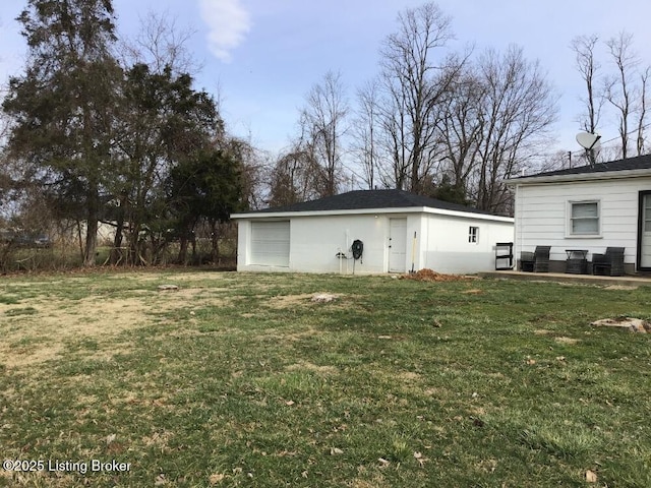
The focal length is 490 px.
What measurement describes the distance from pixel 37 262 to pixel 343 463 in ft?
56.8

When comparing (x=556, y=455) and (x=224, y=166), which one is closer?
(x=556, y=455)

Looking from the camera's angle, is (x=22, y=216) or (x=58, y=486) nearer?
(x=58, y=486)

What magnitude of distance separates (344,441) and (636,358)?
317cm

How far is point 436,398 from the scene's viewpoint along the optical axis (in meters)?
3.52

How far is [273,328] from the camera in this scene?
6055mm

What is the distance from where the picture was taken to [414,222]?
15.0m

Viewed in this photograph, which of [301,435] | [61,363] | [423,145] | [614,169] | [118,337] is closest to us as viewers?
[301,435]

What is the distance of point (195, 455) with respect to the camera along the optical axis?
2.70m

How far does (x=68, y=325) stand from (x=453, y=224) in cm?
1252

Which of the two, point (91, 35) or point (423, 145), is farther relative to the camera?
point (423, 145)

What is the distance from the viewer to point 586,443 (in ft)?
8.96

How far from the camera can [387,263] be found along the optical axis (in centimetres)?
1552

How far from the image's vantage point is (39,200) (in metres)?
16.3

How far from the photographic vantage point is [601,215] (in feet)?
39.8

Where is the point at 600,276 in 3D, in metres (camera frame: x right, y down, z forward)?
(6.58, 0.77, 11.71)

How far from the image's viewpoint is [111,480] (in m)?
2.49

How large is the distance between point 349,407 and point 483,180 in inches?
1197

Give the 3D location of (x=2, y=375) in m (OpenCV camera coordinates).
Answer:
(-2.79, 1.14, 4.23)

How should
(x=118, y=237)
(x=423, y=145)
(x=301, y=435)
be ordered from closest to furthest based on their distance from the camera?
(x=301, y=435), (x=118, y=237), (x=423, y=145)

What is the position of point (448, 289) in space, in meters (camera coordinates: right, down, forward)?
(2.55, 0.94, 10.21)

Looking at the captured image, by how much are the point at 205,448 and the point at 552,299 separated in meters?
7.18

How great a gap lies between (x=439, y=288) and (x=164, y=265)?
13454mm
